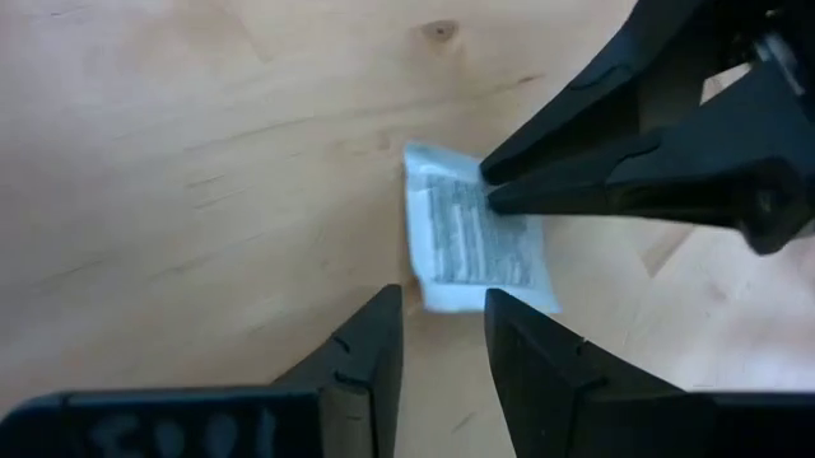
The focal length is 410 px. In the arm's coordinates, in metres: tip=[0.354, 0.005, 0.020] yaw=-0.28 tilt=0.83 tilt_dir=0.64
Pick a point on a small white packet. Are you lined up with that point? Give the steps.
Small white packet: at (476, 248)
Spot straight below the gripper: (422, 308)
Offset right in the image ≈ 0.021 m
Offset up in the image ≈ 0.020 m
Image right, in the arm's axes = (cos(yaw), sin(yaw)) = (cos(-0.28), sin(-0.28)) = (0.961, -0.276)
Image up, in the arm's axes = (-sin(yaw), cos(yaw)) = (0.276, 0.961)
Move = offset right · image right + offset up · image up = 0.021 · (0.961, -0.276) + 0.020 · (0.276, 0.961) = (0.026, 0.013) m
Goal = tip + move = (0.354, 0.005) + (0.026, 0.013) = (0.380, 0.018) m
Length of the move = √(0.026² + 0.013²) = 0.029 m
Lined up (within 0.02 m)? 0.029 ≥ 0.02, so no
